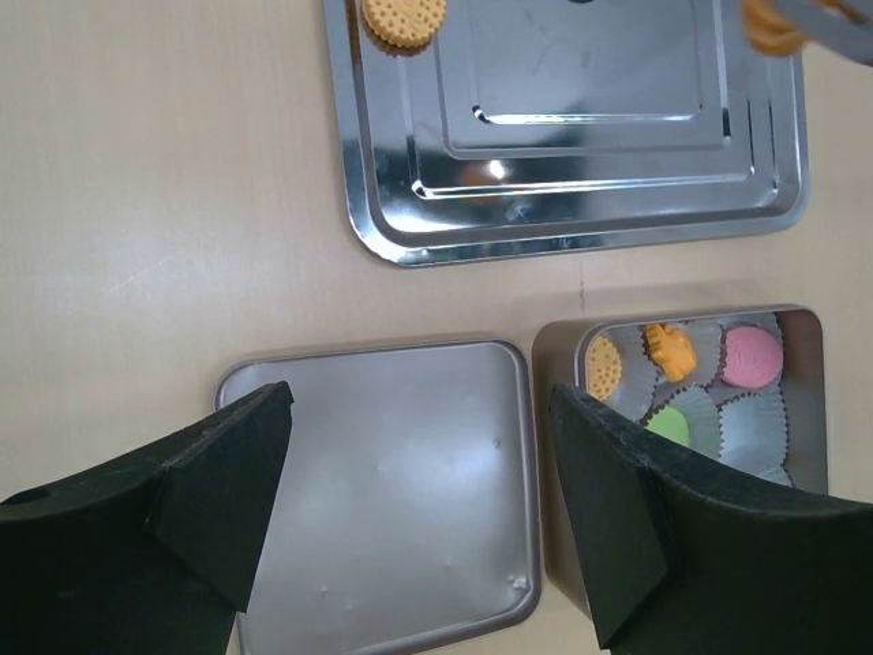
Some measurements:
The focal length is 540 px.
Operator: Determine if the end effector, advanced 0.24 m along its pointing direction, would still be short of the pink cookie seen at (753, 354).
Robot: No.
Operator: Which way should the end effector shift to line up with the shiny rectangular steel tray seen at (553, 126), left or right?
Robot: Right.
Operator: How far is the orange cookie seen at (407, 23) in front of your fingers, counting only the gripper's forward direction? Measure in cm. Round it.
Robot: About 24 cm.
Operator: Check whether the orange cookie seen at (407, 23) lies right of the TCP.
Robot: No.
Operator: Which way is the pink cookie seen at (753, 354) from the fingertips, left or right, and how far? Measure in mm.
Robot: Right 224 mm.
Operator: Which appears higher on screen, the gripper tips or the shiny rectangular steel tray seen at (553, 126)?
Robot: The shiny rectangular steel tray seen at (553, 126).
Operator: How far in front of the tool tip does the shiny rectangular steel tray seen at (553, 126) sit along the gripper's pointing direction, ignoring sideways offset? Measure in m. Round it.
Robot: About 0.24 m.
